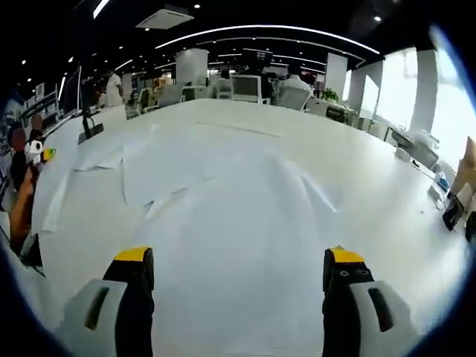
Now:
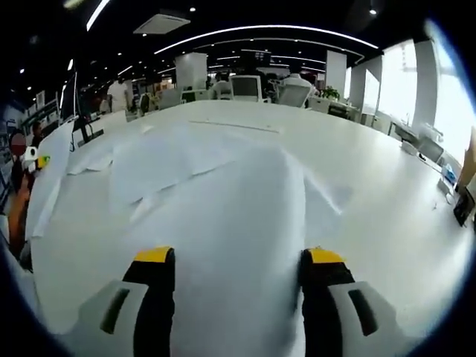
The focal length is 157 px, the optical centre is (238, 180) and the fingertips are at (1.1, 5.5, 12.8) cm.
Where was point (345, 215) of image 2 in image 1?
[339, 219]
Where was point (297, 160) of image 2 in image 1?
[297, 165]
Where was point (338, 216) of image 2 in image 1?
[332, 220]
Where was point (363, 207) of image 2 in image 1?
[356, 212]
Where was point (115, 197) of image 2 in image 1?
[128, 196]
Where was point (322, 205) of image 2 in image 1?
[320, 209]
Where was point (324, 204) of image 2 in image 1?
[322, 208]
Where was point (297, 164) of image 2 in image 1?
[297, 169]
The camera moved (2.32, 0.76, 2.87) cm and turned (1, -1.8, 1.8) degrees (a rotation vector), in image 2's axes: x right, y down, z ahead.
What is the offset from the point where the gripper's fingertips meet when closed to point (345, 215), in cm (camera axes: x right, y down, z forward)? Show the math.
Same point in image 1: (339, 219)
Lens distortion: too large to triangulate
Depth ≈ 14.7 cm
Right of the camera ≈ 12.4 cm
Down from the camera ≈ 4.0 cm
Offset = (right, down, depth) − fingertips = (12.4, 4.0, 14.7) − (1.1, 5.5, 12.8) = (11.3, -1.5, 1.9) cm
Between the fingers? no
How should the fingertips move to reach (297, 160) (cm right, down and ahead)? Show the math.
Same point in image 1: (297, 165)
Lens distortion: small
Without the rotation = (297, 165) rotated by (-1, 1.8, -1.8) degrees = (302, 166)
Disparity in y = 166 − 160 = 6 px, too small to triangulate
Depth ≈ 25.2 cm
Right of the camera ≈ 10.0 cm
Down from the camera ≈ -3.5 cm
Offset = (right, down, depth) − fingertips = (10.0, -3.5, 25.2) − (1.1, 5.5, 12.8) = (8.9, -9.0, 12.4) cm
Between the fingers? no
